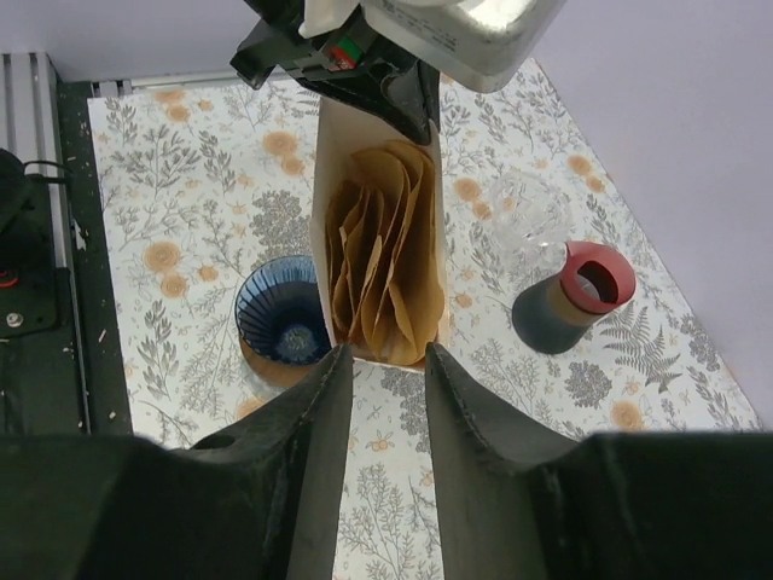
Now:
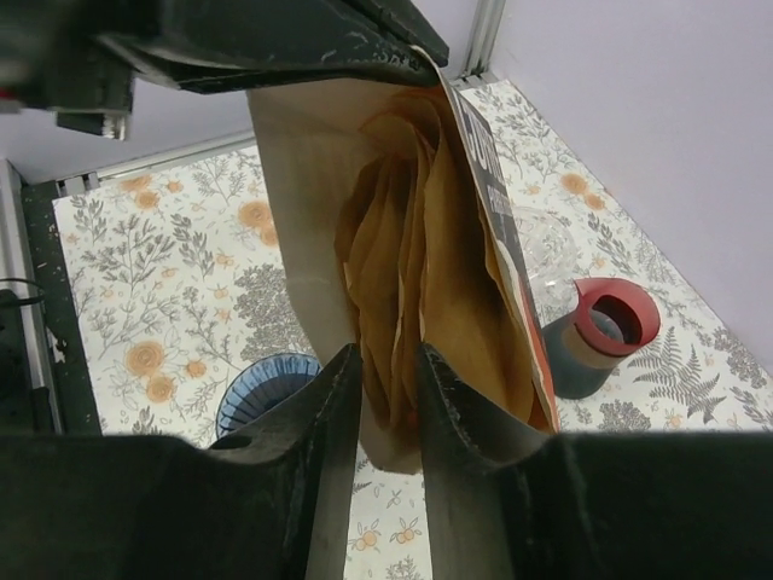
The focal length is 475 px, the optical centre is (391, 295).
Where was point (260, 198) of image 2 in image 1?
[285, 130]
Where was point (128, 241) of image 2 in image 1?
[156, 148]
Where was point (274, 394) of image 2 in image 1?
[286, 294]
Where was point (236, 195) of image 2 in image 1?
[262, 123]
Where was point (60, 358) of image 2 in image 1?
[82, 245]
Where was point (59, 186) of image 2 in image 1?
[94, 88]
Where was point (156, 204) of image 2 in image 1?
[186, 119]
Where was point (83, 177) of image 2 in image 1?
[118, 82]
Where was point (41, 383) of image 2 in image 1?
[64, 264]
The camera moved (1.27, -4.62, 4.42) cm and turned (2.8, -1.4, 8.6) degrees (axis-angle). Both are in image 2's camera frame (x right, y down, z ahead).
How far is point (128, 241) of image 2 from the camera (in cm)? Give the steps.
In image 1: (156, 148)
Lens distortion: small
With the camera's turn undone = (156, 148) rotated by (-2.8, 1.4, -8.6) degrees = (156, 209)
Disparity in y = 209 - 241 = -32 px
Pixels from centre = 209 - 295 = -86 px
Depth = (focal length * move down - pixels from centre * move ahead) / disparity = (475 * (-4.62) - (-86) * 4.42) / (-32) = (-2194.5 - (-380.12)) / (-32) = -1814.38 / (-32) = 56.7 cm
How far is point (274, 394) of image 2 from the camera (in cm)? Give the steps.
In image 1: (286, 294)
Lens distortion: small
With the camera's turn undone = (286, 294) rotated by (-2.8, 1.4, -8.6) degrees = (301, 332)
Disparity in y = 332 - 394 = -62 px
Pixels from centre = 332 - 295 = 37 px
Depth = (focal length * move down - pixels from centre * move ahead) / disparity = (475 * (-4.62) - 37 * 4.42) / (-62) = (-2194.5 - 163.54) / (-62) = -2358.04 / (-62) = 38.0 cm
